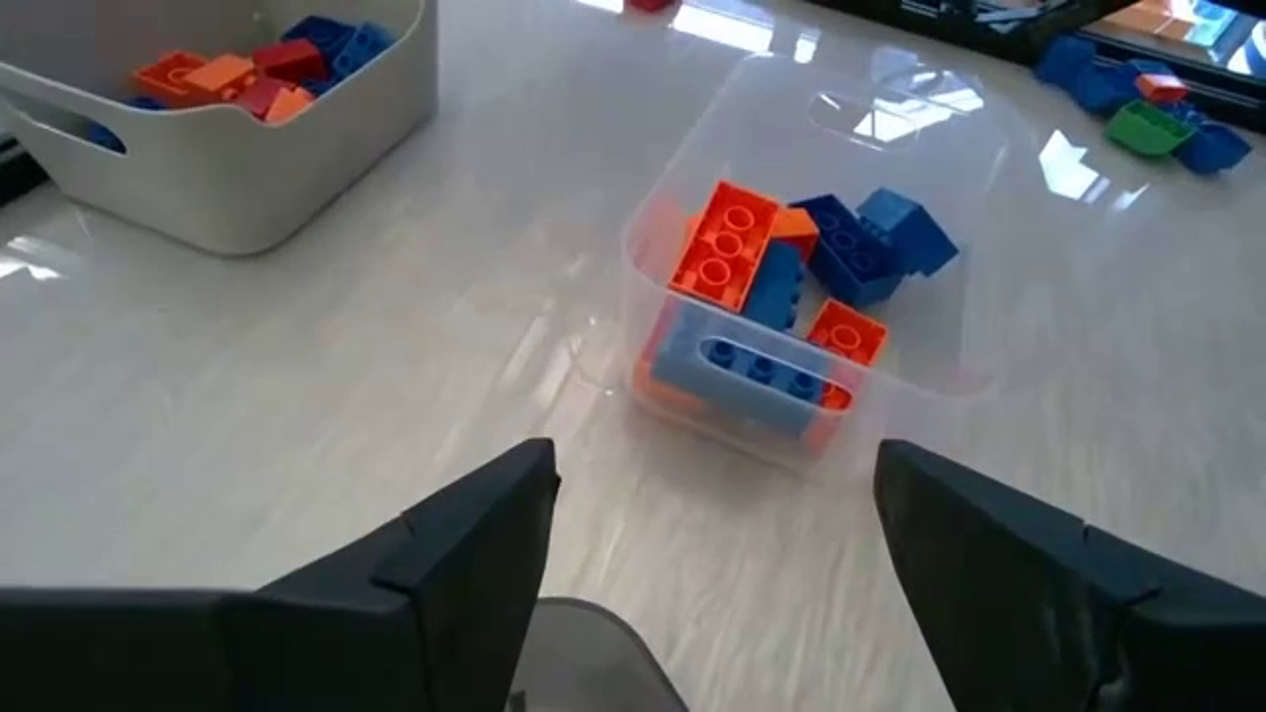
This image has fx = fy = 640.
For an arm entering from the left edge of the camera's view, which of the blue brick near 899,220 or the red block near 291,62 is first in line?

the red block

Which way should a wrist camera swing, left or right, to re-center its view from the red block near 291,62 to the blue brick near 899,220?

right

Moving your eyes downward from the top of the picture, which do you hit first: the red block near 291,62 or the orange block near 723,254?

the red block

